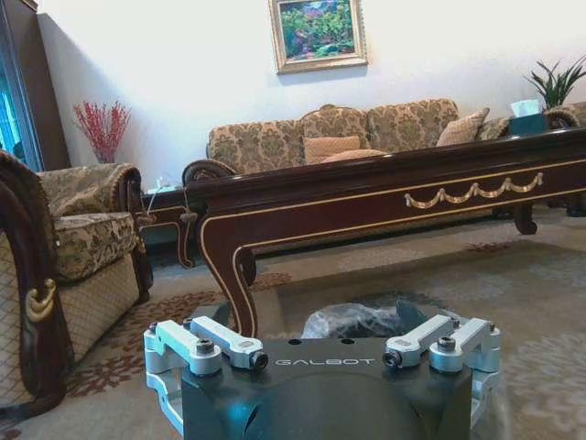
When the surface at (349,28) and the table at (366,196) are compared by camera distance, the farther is the surface at (349,28).
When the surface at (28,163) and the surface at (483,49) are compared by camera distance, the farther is the surface at (483,49).
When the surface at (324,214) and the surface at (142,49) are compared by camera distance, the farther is the surface at (142,49).
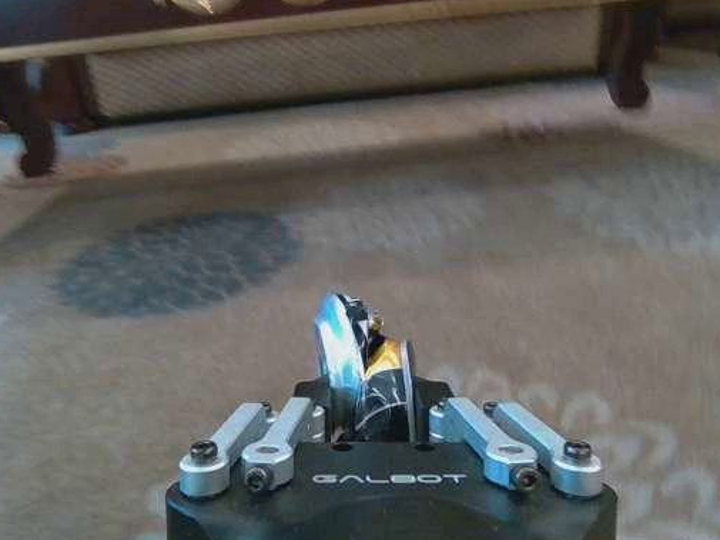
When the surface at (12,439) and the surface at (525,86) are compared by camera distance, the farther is the surface at (525,86).
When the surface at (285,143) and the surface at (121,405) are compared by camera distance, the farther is the surface at (285,143).
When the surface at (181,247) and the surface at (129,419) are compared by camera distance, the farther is the surface at (181,247).
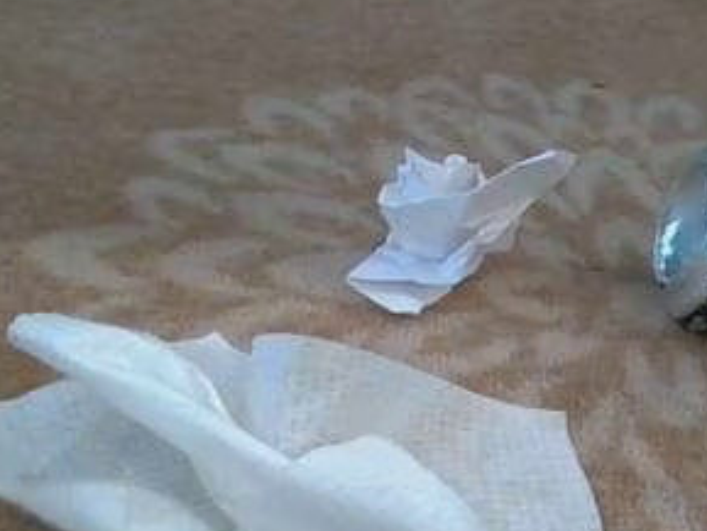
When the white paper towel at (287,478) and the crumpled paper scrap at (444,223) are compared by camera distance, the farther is the crumpled paper scrap.
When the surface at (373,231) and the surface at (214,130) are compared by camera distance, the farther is the surface at (214,130).
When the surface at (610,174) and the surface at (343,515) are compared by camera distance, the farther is the surface at (610,174).
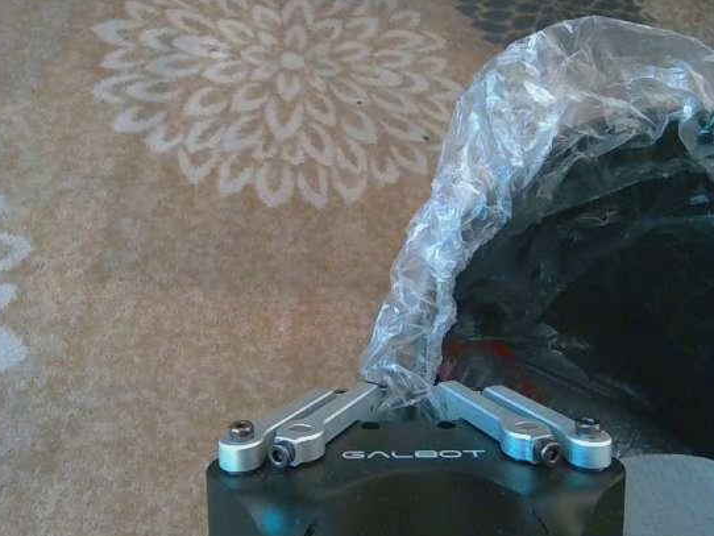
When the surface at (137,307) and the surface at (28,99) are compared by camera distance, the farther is the surface at (28,99).
